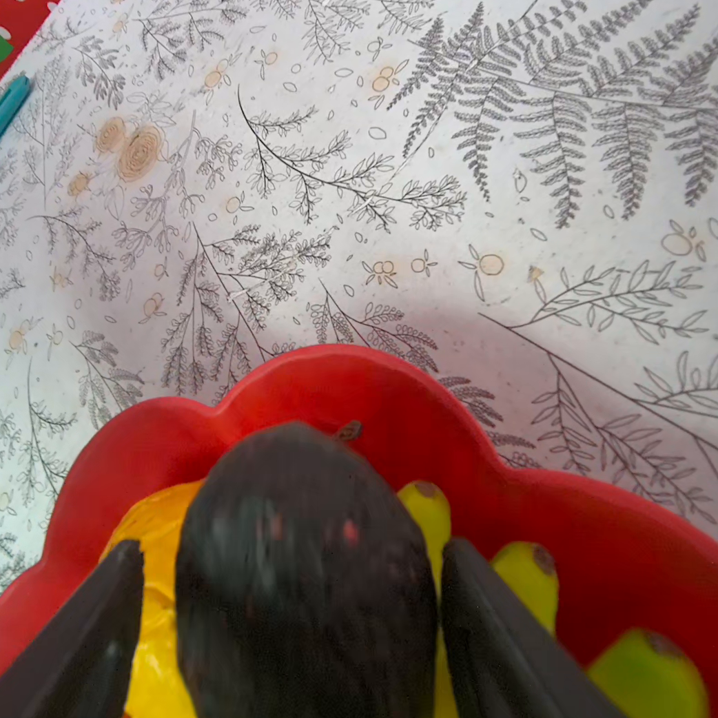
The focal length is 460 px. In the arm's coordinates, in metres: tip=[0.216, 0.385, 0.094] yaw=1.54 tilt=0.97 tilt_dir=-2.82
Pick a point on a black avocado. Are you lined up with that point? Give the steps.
Black avocado: pixel (304, 567)
Going straight down, the gripper lands at: (293, 570)
Gap right in the picture: about 0.010 m
Gap up in the picture: about 0.001 m
Picture right, in the arm's axes = (cos(yaw), sin(yaw)) = (cos(1.54), sin(1.54)) = (0.031, 1.000)
Picture up, in the arm's axes = (-sin(yaw), cos(yaw)) = (-1.000, 0.031)
Move = gap right * picture right + gap up * picture up = 0.010 * (0.031, 1.000) + 0.001 * (-1.000, 0.031) = (-0.001, 0.010) m
Target = tip + move = (0.216, 0.385) + (-0.001, 0.010) = (0.215, 0.395) m
Length of the move = sqrt((-0.001)^2 + 0.010^2) = 0.010 m
Lined up (within 0.02 m)? 0.010 < 0.02, so yes
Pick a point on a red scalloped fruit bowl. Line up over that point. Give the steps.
Red scalloped fruit bowl: pixel (641, 546)
Going straight down, the gripper lands at: (293, 570)
Gap right in the picture: about 0.066 m
Gap up in the picture: about 0.005 m
Picture right, in the arm's axes = (cos(yaw), sin(yaw)) = (cos(1.54), sin(1.54)) = (0.031, 1.000)
Picture up, in the arm's axes = (-sin(yaw), cos(yaw)) = (-1.000, 0.031)
Move = gap right * picture right + gap up * picture up = 0.066 * (0.031, 1.000) + 0.005 * (-1.000, 0.031) = (-0.003, 0.066) m
Target = tip + move = (0.216, 0.385) + (-0.003, 0.066) = (0.213, 0.451) m
Length of the move = sqrt((-0.003)^2 + 0.066^2) = 0.066 m
Lined up to begin with (within 0.02 m)? 0.066 >= 0.02, so no
